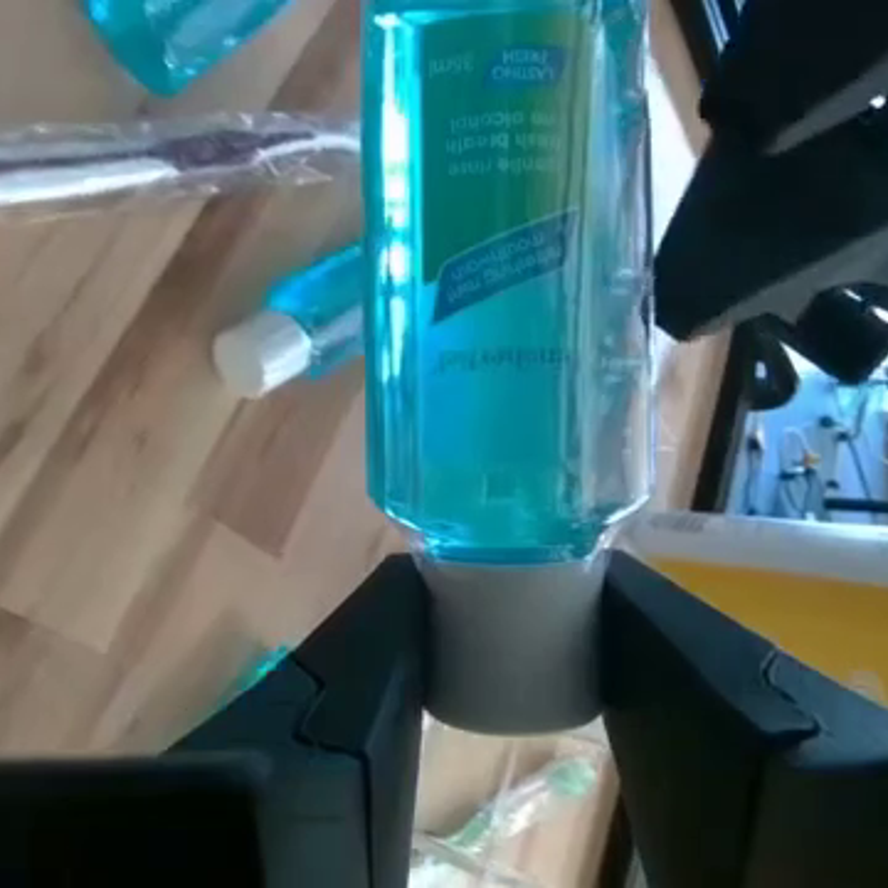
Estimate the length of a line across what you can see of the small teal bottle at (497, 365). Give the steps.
True size ≈ 2.8 cm
Endpoints: (368, 367), (649, 363)
Size in the image = √((649 − 368)² + (367 − 363)²) = 281 px
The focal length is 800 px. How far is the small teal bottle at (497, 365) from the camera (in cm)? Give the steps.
Distance from the camera = focal length × true size ÷ size in the image = 800 × 2.8 ÷ 281 = 8.0 cm
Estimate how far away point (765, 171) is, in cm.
13.0
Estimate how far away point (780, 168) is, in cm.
13.0
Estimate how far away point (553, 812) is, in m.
0.415
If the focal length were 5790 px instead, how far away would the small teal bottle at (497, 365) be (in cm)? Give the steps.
Distance from the camera = focal length × true size ÷ size in the image = 5790 × 2.8 ÷ 281 = 57.7 cm
